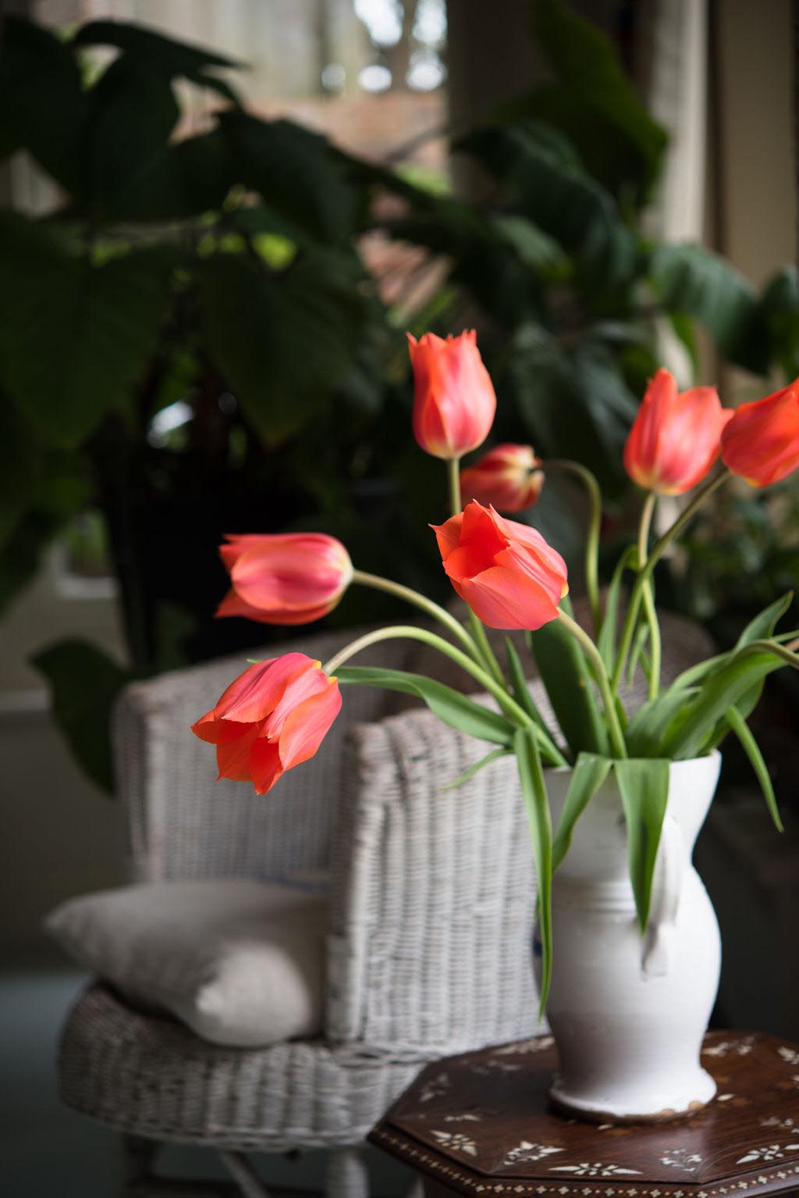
The nearer to the camera, of the pitcher handle and the white cushion, is the pitcher handle.
The distance from the camera to the wicker armrest at x=430, y=895 comes out to 2.07 m.
From where the picture was taken, the green leaf at x=540, y=843 is about 1.56 m away.
